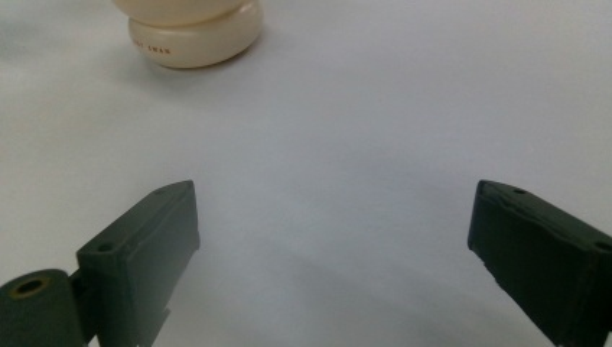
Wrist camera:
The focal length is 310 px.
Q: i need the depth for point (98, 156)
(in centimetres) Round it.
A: 18 cm
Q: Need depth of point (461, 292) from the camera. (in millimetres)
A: 119 mm
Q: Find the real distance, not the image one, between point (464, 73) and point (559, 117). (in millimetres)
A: 60 mm
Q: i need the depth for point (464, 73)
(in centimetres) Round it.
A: 20 cm
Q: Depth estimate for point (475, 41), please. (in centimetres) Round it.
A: 23 cm
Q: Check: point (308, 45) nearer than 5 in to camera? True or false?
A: False
